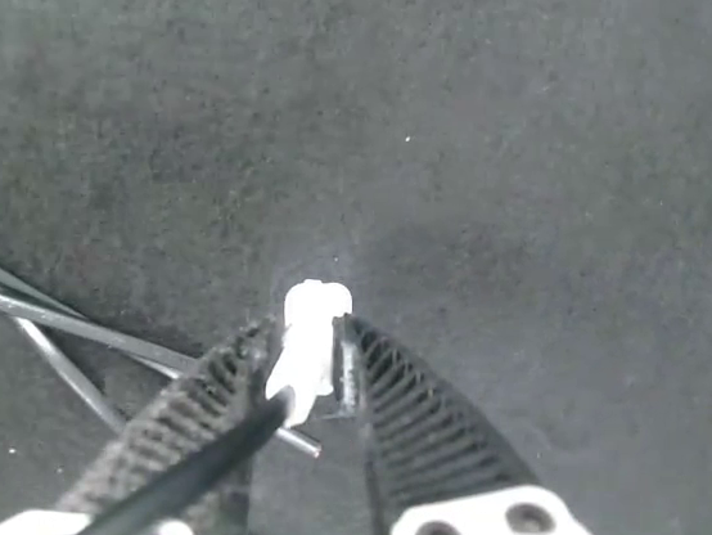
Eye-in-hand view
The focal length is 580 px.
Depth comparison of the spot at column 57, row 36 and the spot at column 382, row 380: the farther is the spot at column 57, row 36.
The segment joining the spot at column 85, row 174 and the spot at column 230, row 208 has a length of 4.0 cm.
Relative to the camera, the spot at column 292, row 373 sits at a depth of 11.6 cm.
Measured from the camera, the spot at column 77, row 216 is 16.0 cm away.
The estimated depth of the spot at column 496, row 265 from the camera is 17.1 cm.
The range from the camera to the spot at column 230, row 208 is 16.2 cm.
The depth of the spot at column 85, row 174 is 15.8 cm.
